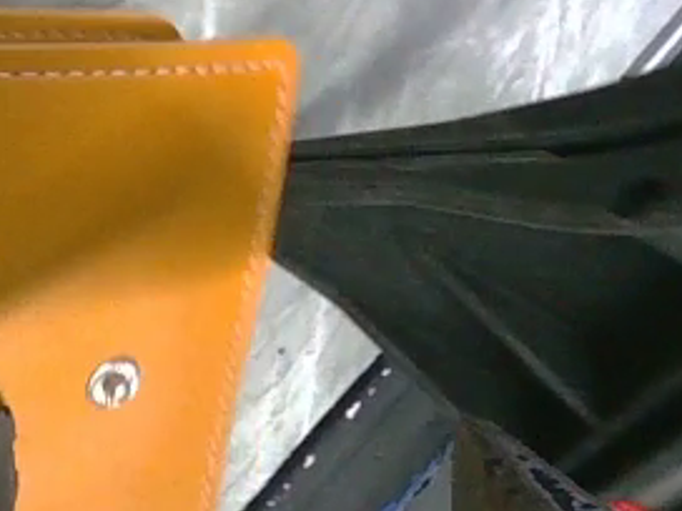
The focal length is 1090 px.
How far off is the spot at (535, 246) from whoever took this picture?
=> About 0.182 metres
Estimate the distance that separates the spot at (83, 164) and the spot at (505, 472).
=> About 0.064 metres
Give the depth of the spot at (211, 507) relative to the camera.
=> About 0.184 metres
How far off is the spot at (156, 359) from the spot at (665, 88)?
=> About 0.090 metres
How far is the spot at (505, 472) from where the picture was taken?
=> About 0.118 metres
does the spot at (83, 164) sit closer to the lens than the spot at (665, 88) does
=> Yes
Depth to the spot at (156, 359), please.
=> About 0.160 metres
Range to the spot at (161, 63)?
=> About 0.138 metres
